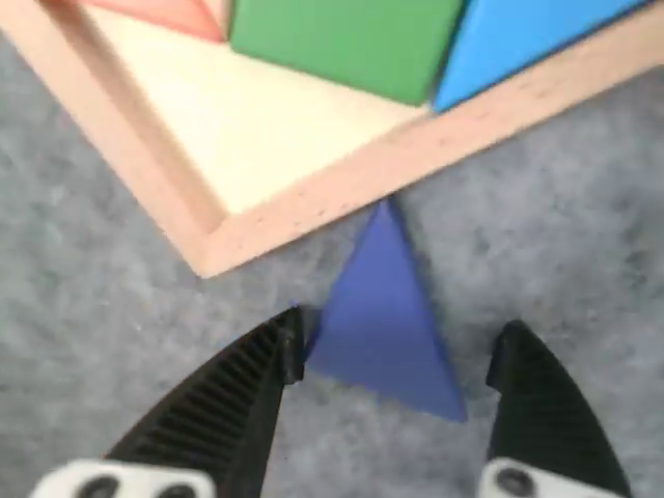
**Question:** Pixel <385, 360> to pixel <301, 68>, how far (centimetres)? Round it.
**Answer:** approximately 8 centimeters

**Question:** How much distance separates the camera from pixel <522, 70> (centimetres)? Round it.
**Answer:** approximately 9 centimeters

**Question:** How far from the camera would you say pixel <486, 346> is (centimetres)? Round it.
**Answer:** approximately 13 centimeters

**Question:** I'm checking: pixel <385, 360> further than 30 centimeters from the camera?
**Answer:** no

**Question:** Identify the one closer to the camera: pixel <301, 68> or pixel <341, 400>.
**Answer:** pixel <301, 68>

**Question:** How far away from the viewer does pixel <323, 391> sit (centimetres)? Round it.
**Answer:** approximately 14 centimeters

